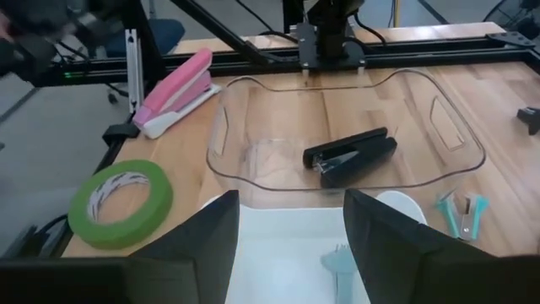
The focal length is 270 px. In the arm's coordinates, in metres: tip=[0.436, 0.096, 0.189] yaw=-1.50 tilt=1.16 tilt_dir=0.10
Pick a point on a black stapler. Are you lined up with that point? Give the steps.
Black stapler: at (350, 157)
Going straight down, the gripper lands: below the picture
Offset right in the picture: about 0.083 m
Offset up in the picture: about 0.182 m
Picture right, in the arm's axes = (cos(yaw), sin(yaw)) = (cos(-1.50), sin(-1.50)) = (0.071, -0.997)
Picture up, in the arm's axes = (-sin(yaw), cos(yaw)) = (0.997, 0.071)
Move = offset right * picture right + offset up * picture up = 0.083 * (0.071, -0.997) + 0.182 * (0.997, 0.071) = (0.187, -0.070) m
New position = tip + move = (0.436, 0.096) + (0.187, -0.070) = (0.623, 0.026) m
Distance to move = sqrt(0.187^2 + (-0.070)^2) = 0.200 m
Lined up (within 0.02 m)? 0.200 >= 0.02, so no
